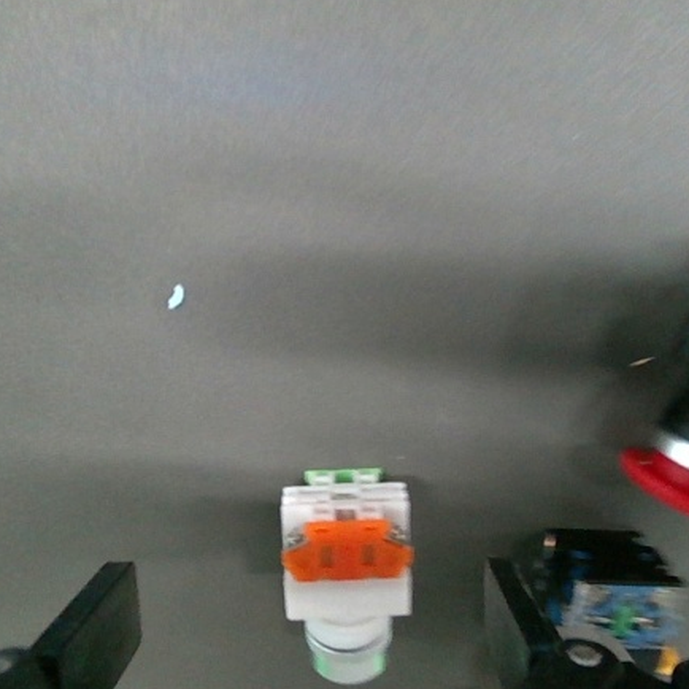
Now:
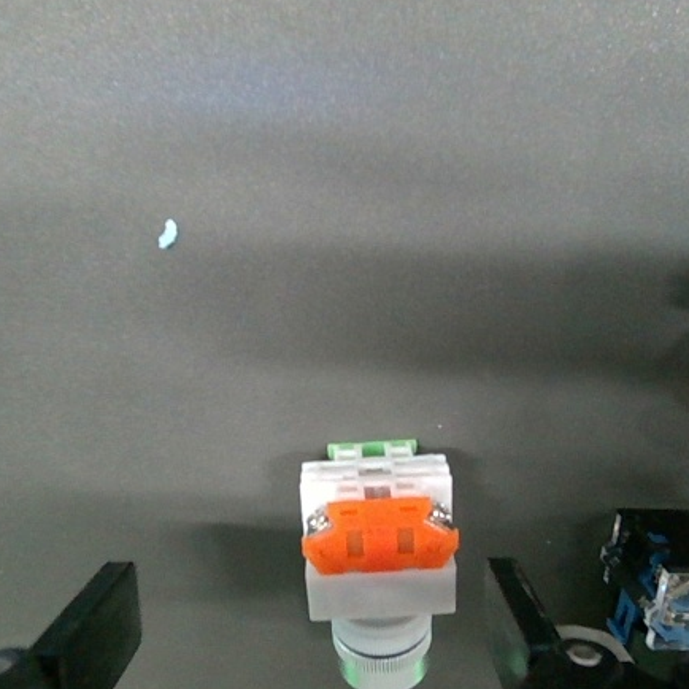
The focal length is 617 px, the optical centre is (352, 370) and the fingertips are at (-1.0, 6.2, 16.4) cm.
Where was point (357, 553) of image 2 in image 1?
[328, 564]
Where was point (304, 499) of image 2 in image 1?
[284, 518]
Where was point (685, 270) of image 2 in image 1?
[607, 327]
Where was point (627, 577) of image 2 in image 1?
[553, 585]
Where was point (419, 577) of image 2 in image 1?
[379, 584]
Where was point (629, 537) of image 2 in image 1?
[557, 553]
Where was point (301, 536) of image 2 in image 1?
[281, 547]
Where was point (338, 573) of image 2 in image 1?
[312, 581]
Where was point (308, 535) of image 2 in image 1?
[287, 549]
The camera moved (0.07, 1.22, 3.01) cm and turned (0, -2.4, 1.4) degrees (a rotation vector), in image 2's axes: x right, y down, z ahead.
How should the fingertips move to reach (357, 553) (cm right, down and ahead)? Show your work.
Same point in image 1: (328, 564)
Lens distortion: small
With the camera's turn undone = (328, 564) rotated by (0, 2.4, -1.4) degrees = (359, 564)
Disparity in y = 564 − 553 = 11 px
Pixels from centre = 564 − 370 = 194 px
Depth = (focal length × move down − pixels from centre × move ahead) ÷ disparity = (617 × 1.22 − 194 × 3.01) ÷ 11 = (752.74 − 583.94) ÷ 11 = 168.8 ÷ 11 = 15.3 cm
Right of the camera = (x − centre x) × depth ÷ focal length = (357 − 352) × 15.3 ÷ 617 = 0.1 cm
Down from the camera = (y − centre y) × depth ÷ focal length = (553 − 370) × 15.3 ÷ 617 = 4.5 cm
Offset = (right, down, depth) − fingertips = (0.1, 4.5, 15.3) − (-1.0, 6.2, 16.4) = (1.1, -1.7, -1.1) cm
Between the fingers? maybe
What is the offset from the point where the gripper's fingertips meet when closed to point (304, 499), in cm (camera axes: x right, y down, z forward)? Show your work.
Same point in image 1: (284, 518)
Lens distortion: small
With the camera's turn undone = (284, 518) rotated by (0, 2.4, -1.4) degrees = (314, 519)
Disparity in y = 519 − 499 = 20 px
Pixels from centre = 519 − 370 = 149 px
Depth = (focal length × move down − pixels from centre × move ahead) ÷ disparity = (617 × 1.22 − 149 × 3.01) ÷ 20 = (752.74 − 448.49) ÷ 20 = 304.25 ÷ 20 = 15.2 cm
Right of the camera = (x − centre x) × depth ÷ focal length = (304 − 352) × 15.2 ÷ 617 = -1.2 cm
Down from the camera = (y − centre y) × depth ÷ focal length = (499 − 370) × 15.2 ÷ 617 = 3.2 cm
Offset = (right, down, depth) − fingertips = (-1.2, 3.2, 15.2) − (-1.0, 6.2, 16.4) = (-0.2, -3.0, -1.2) cm
Between the fingers? no
